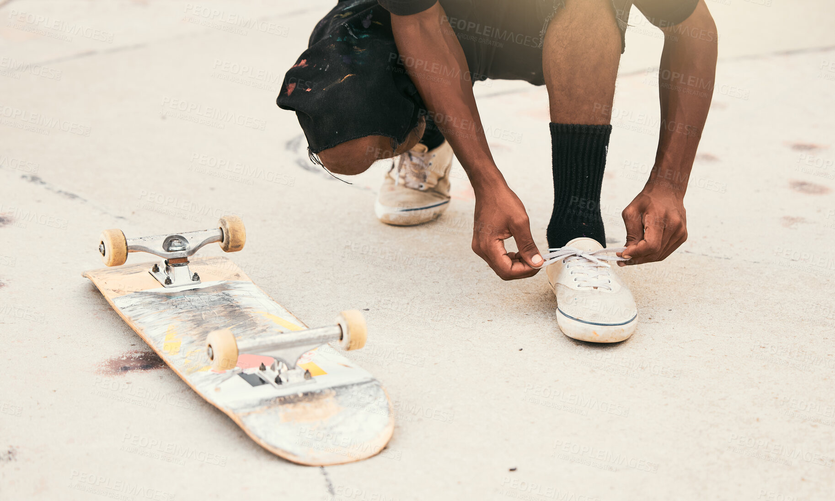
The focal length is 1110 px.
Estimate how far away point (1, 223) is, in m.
1.95
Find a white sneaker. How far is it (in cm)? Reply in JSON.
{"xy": [590, 292], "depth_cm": 165.0}
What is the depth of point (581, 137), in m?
1.70
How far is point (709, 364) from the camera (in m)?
1.59
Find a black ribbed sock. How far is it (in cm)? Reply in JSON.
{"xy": [578, 183], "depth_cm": 173.4}
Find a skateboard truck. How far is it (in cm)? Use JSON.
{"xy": [285, 347], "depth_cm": 142.5}
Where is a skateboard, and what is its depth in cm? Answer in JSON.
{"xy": [248, 347], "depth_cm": 140.5}
